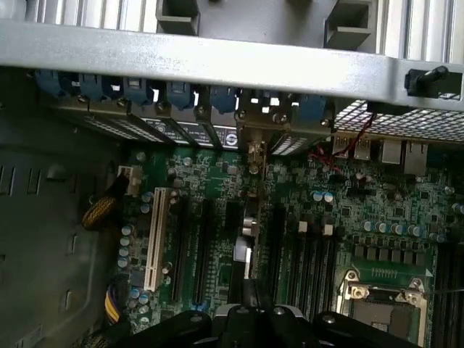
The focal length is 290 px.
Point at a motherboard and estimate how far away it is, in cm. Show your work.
Pixel: (353, 231)
Edge pixels: (119, 240), (438, 248)
Span in the image = sqrt((438 - 119)^2 + (248 - 240)^2) = 319 px
Real span: about 27.5 cm
Distance = focal length * real span / span in the image = 290 * 27.5 / 319 = 25.0 cm
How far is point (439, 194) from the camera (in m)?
0.25
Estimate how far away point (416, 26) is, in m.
0.28
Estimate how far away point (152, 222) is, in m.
0.24
